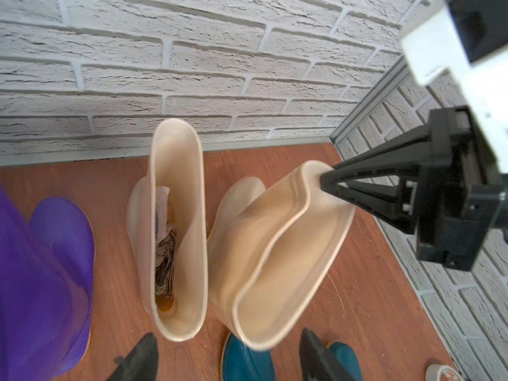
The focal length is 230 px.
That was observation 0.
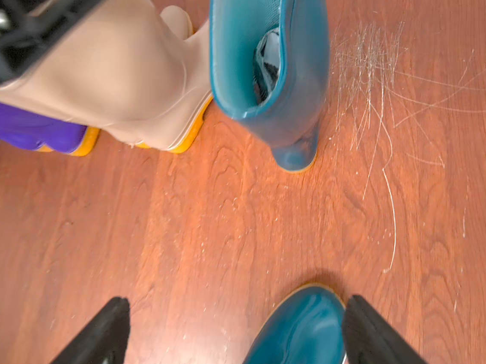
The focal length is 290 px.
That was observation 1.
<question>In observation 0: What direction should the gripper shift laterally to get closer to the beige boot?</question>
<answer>Left.</answer>
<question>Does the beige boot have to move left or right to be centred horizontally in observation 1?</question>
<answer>Right.</answer>
